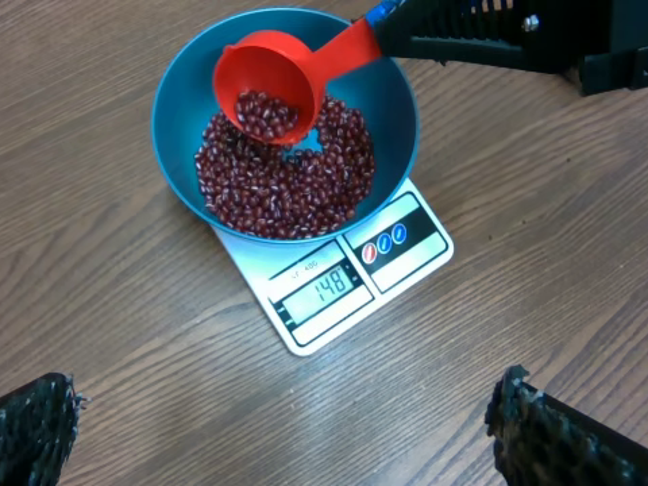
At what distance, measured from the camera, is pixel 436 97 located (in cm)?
41.0

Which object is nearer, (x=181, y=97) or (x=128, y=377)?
(x=181, y=97)

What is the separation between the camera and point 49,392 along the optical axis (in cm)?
8.2

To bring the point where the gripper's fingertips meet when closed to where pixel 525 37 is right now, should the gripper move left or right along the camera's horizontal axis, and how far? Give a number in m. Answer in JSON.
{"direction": "right", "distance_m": 0.090}

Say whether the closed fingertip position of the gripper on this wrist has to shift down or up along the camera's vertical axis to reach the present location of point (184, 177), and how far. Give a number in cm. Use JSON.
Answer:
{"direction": "up", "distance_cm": 7.9}

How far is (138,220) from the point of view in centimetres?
35.1

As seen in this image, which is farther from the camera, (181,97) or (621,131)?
(621,131)

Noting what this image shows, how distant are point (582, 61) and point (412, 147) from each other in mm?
115

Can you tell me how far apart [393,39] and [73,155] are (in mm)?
295

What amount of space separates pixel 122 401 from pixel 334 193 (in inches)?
8.58

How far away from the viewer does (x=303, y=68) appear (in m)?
0.229

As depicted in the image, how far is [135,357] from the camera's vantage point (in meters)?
0.320

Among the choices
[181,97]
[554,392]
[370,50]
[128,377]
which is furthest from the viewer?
[554,392]

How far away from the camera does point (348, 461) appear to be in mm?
315

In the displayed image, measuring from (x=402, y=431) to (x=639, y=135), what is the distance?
1.114ft

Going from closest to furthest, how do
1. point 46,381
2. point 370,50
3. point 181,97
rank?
1. point 46,381
2. point 370,50
3. point 181,97

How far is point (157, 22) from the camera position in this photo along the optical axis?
41.0cm

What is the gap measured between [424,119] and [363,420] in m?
0.261

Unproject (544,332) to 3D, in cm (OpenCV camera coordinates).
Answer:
(17.2, 7.0, 35.7)

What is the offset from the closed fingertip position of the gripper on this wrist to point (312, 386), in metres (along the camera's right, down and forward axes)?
(0.000, 0.073, 0.232)

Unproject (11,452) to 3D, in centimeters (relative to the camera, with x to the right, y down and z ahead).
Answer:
(-5.4, 3.6, 7.1)

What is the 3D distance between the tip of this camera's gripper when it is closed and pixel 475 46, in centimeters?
17.2

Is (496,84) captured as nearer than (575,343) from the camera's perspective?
No

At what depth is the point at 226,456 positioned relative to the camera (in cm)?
30.7

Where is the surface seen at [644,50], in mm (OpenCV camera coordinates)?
(110, -66, 159)

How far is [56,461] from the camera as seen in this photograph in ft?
0.276

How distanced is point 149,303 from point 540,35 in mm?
299
